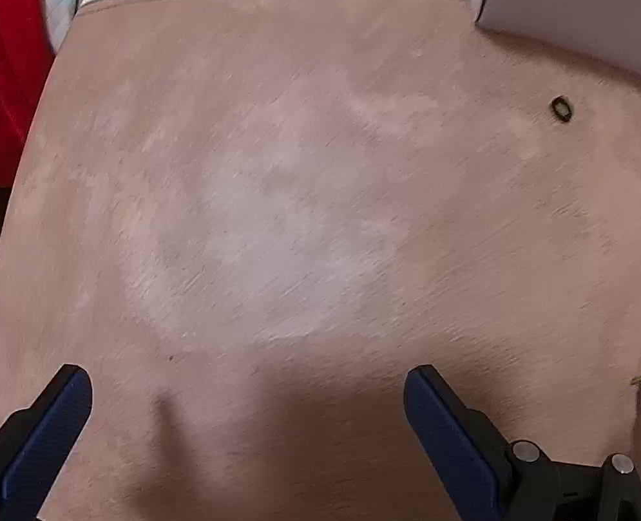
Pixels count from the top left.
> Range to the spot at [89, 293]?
The spot at [89, 293] appears at a camera distance of 154 millimeters.
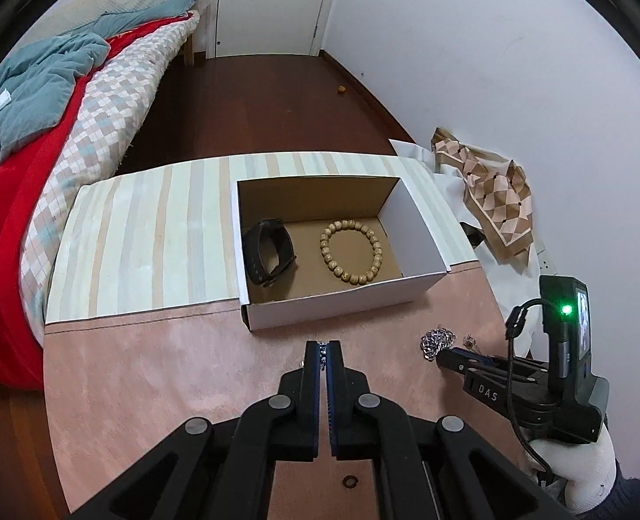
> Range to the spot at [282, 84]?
The spot at [282, 84] appears at a camera distance of 1414 millimeters.
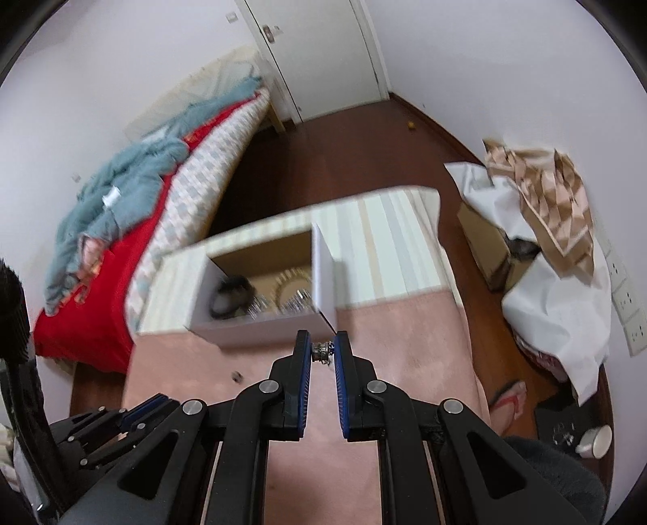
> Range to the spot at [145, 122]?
The spot at [145, 122] appears at a camera distance of 1640 millimeters.
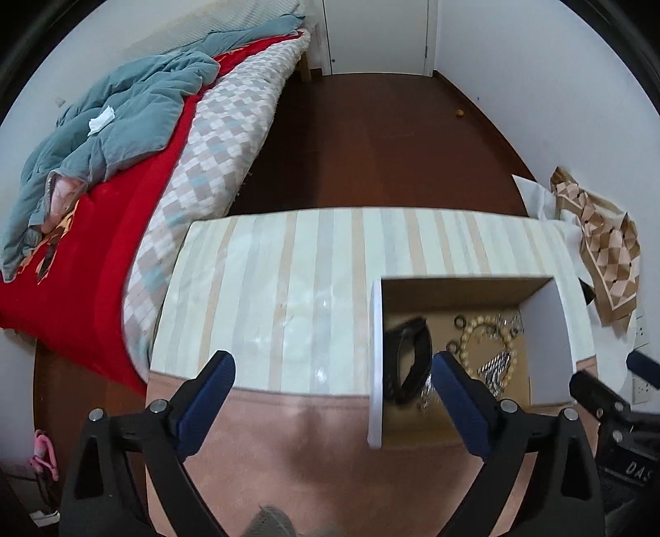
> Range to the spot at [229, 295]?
The spot at [229, 295] appears at a camera distance of 266 millimeters.
